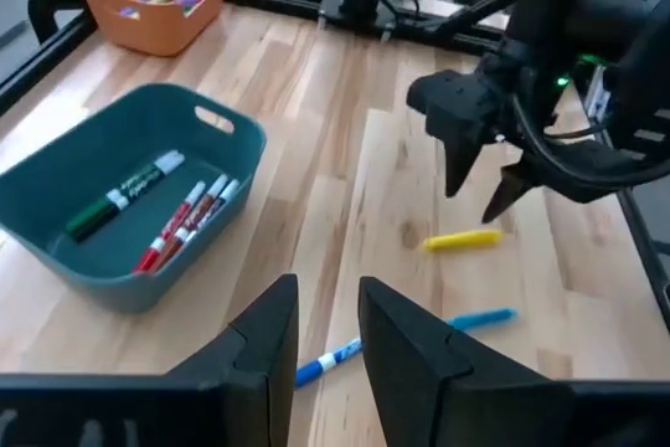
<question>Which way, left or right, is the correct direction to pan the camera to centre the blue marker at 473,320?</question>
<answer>Right</answer>
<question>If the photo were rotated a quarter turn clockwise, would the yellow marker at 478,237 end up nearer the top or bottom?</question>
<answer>Bottom</answer>
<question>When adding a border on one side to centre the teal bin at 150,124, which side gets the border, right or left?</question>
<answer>Left</answer>
